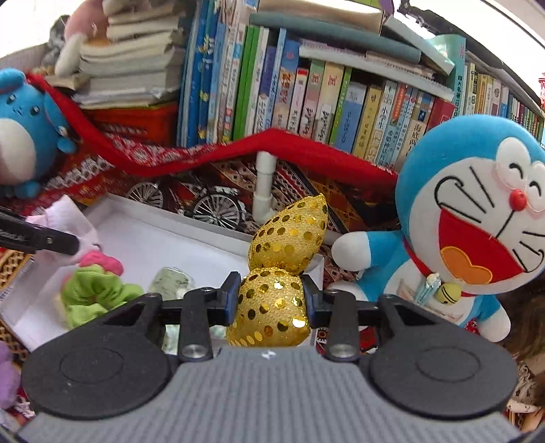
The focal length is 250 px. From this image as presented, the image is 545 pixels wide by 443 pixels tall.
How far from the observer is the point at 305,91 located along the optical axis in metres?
0.300

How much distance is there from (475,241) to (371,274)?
113mm

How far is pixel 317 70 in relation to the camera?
0.282 meters

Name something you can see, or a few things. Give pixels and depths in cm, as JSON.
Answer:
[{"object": "green-and-pink soft toy", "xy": [91, 290], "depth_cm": 17.9}, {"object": "blue cat plush", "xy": [477, 222], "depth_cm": 13.4}, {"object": "gold sequined soft gourd", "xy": [282, 272], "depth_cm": 13.1}]

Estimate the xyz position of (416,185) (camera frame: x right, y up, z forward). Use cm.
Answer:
(11.2, 2.4, 16.9)

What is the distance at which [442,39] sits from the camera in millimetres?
228

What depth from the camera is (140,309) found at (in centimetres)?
7.8

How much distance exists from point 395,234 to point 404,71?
200mm

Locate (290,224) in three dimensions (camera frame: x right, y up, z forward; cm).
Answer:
(1.2, -0.5, 15.0)

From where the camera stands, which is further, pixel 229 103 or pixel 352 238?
pixel 229 103

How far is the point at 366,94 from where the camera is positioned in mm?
296

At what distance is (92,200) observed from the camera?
1.131 ft

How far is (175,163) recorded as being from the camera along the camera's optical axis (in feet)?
1.061

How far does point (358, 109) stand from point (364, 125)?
2.4cm

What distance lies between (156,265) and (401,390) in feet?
0.918

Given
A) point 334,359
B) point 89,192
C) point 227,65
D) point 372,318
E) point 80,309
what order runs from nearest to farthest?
point 334,359 < point 372,318 < point 80,309 < point 227,65 < point 89,192

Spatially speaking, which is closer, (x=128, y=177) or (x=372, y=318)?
(x=372, y=318)

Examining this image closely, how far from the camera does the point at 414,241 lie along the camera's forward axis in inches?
7.33
